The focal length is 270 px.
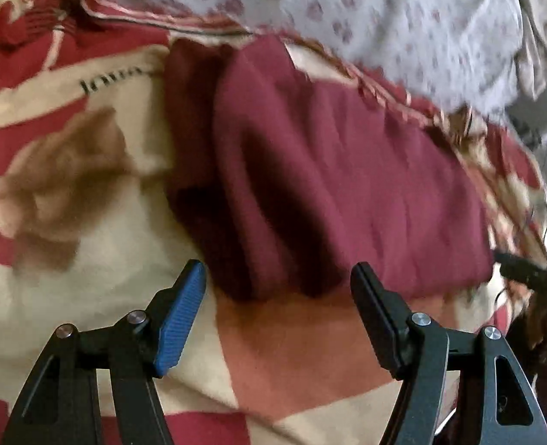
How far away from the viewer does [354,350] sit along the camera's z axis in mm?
160

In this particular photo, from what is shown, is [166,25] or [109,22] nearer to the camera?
[109,22]

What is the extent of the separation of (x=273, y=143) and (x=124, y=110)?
0.11 metres

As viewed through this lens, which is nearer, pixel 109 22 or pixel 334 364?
pixel 334 364

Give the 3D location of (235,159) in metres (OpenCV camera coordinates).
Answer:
(-0.020, -0.033, 0.137)

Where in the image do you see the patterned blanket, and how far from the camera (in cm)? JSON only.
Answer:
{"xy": [65, 222], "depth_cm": 11.2}

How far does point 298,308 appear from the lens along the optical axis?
15.5cm

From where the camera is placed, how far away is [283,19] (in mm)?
266

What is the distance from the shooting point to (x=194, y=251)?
0.14m

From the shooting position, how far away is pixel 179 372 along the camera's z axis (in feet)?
0.34

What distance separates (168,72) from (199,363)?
19.4 centimetres

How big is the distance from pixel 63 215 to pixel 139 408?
119 mm

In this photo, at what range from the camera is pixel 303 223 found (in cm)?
13.5

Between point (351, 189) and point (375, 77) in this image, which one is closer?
point (351, 189)

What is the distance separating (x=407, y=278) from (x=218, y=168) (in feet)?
0.50

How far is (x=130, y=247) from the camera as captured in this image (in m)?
0.12

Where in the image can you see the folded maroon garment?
(323,179)

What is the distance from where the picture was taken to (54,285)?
96mm

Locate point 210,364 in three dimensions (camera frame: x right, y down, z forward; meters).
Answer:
(-0.031, 0.070, 0.115)
